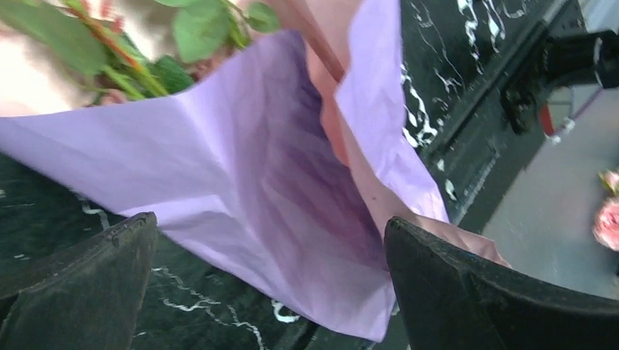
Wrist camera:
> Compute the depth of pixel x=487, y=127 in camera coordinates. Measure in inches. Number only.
18.3
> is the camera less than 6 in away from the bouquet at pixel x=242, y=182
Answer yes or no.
No
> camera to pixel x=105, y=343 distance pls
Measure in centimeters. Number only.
10.1
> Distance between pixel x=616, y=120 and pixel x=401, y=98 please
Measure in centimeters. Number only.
61.2
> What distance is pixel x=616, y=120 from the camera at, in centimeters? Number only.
66.6
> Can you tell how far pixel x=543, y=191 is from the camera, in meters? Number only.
0.557
